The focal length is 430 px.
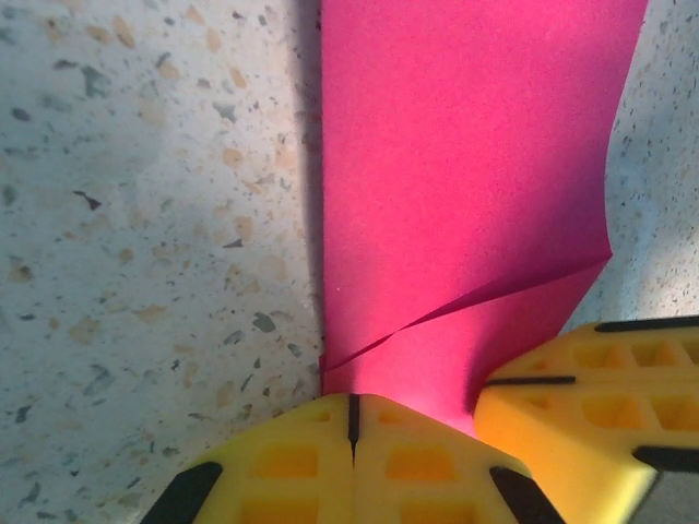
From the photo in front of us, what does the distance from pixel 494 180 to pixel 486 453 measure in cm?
6.1

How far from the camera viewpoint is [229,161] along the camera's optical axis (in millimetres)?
66

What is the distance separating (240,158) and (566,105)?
0.086 metres

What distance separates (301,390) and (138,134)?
0.056 metres

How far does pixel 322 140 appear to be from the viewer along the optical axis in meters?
0.074

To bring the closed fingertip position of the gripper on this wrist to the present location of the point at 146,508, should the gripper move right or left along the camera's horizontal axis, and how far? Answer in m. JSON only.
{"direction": "left", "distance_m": 0.038}

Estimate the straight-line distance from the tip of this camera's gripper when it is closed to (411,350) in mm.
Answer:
20

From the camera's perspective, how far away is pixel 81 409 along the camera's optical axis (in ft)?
0.212

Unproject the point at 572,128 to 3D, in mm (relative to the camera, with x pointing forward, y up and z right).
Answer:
(111, 35, 59)

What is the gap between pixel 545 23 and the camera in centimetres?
9.3

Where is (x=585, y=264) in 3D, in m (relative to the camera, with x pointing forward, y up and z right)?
(0.133, -0.001, 0.074)

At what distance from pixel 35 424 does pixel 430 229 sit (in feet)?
0.253

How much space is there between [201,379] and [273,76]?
0.052 m

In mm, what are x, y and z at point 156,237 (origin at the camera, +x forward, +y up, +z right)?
(63, 4, -29)

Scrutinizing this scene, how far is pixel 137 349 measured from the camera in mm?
67

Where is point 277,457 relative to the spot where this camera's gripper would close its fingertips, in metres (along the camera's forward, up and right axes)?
(-0.021, 0.001, -0.013)

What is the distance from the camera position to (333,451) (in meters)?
0.067

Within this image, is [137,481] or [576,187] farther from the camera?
[576,187]

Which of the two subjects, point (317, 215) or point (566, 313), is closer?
point (317, 215)

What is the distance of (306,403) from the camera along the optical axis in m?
0.088

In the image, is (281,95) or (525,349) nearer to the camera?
(281,95)

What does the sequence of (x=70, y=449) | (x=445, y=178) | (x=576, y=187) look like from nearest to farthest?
1. (x=70, y=449)
2. (x=445, y=178)
3. (x=576, y=187)

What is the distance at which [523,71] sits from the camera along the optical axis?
0.095 metres

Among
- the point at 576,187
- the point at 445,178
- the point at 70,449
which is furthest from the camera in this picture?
the point at 576,187

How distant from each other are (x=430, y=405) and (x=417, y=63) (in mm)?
80

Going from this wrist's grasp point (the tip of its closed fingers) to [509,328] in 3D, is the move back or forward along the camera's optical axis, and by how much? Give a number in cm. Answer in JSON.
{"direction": "forward", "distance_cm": 2.4}

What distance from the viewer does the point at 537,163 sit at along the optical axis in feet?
0.352
